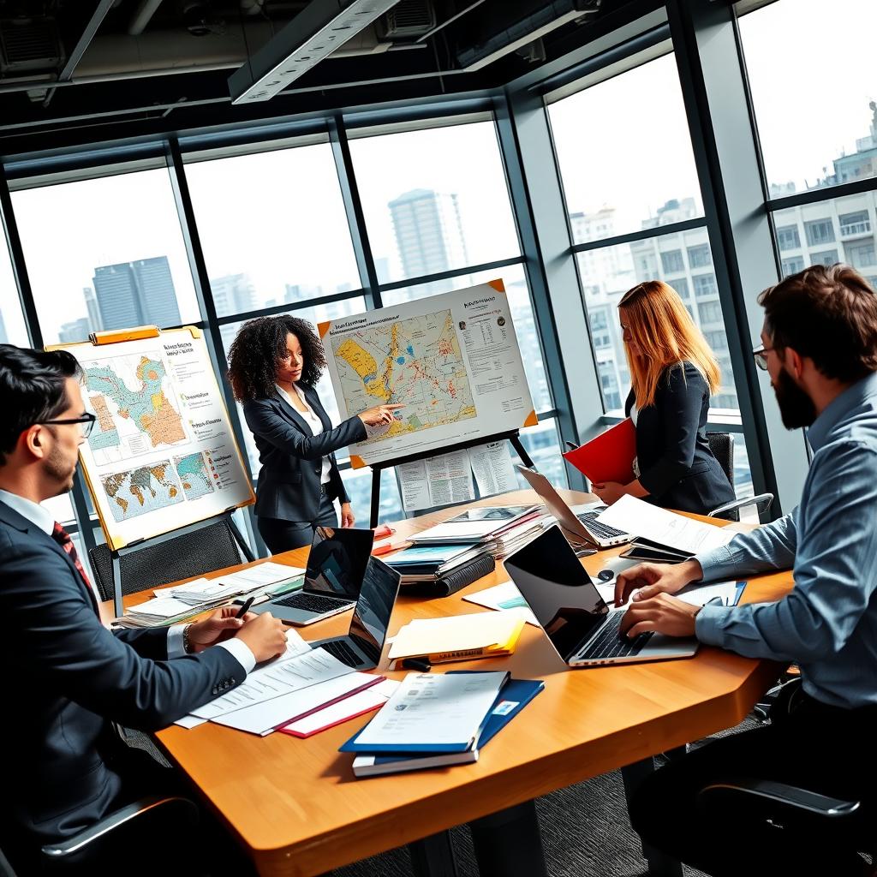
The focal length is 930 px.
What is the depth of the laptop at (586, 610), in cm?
193.2
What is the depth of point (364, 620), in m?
2.13
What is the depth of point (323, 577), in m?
2.60
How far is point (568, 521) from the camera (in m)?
2.68
